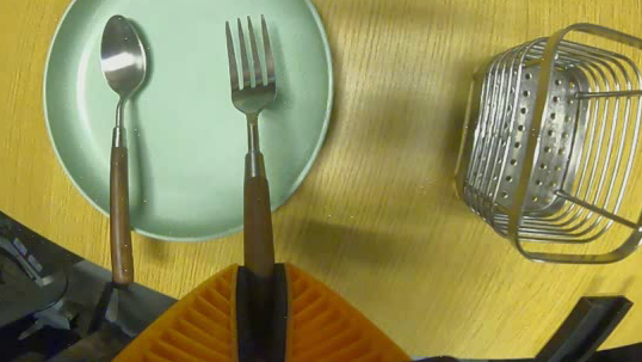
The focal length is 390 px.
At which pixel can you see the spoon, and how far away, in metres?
(122, 65), 0.230 metres

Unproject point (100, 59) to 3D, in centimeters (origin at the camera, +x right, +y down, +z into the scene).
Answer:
(-15.4, -9.5, 23.0)

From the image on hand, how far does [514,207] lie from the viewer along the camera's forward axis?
145 millimetres

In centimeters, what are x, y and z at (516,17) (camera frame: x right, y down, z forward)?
(13.1, -11.1, 20.9)

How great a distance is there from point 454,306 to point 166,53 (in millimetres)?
288

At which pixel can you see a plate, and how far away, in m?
(187, 148), 0.250 m

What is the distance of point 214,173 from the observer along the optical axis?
25.0 cm

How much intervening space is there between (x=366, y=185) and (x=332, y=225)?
0.037 meters

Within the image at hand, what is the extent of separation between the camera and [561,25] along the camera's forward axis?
0.673 feet

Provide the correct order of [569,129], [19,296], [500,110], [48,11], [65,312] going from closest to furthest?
[500,110] < [569,129] < [48,11] < [19,296] < [65,312]

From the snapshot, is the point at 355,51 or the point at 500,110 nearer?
the point at 500,110

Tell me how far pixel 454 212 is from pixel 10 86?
38.5 centimetres

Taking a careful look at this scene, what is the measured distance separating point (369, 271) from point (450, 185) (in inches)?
3.31

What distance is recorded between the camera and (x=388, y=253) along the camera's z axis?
0.257 meters

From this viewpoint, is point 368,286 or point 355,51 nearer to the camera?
point 355,51

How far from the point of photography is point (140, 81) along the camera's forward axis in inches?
9.15

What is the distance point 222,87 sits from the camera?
0.781 ft

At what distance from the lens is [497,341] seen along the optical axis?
263 mm

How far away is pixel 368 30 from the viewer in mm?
225
